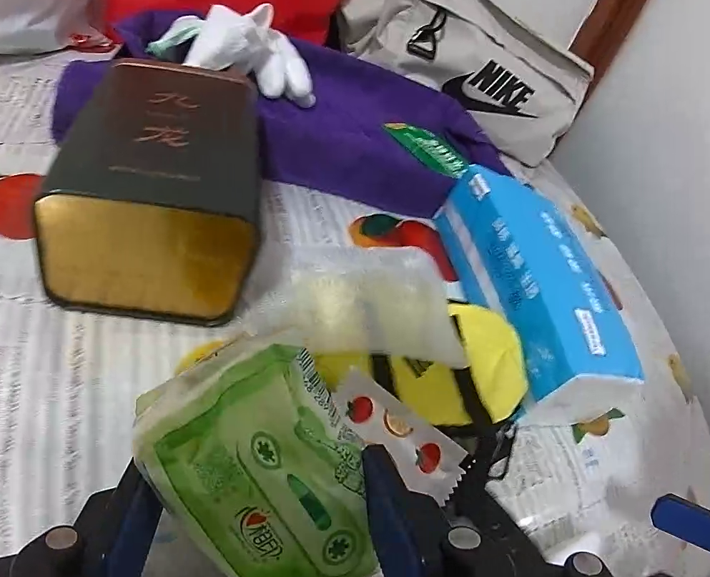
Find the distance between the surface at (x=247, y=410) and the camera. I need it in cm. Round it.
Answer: Roughly 10cm.
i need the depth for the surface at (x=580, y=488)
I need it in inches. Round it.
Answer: Roughly 8in.
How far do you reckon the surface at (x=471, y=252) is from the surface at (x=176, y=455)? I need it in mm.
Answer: Roughly 226mm.
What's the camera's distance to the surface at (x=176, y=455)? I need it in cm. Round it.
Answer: Roughly 9cm.
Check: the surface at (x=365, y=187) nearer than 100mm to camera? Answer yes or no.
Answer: No.
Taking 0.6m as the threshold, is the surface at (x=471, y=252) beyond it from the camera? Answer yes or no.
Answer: No.
